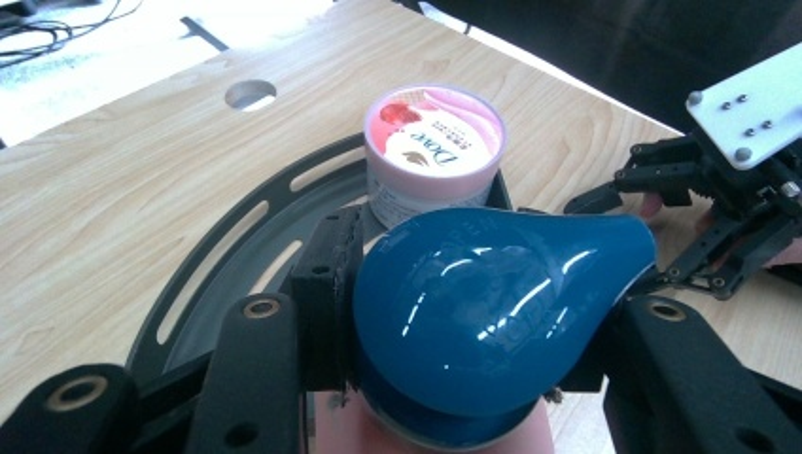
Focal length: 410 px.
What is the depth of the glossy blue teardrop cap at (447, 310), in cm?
7.6
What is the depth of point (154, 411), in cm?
6.5
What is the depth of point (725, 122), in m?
0.211
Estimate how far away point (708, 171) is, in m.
0.254
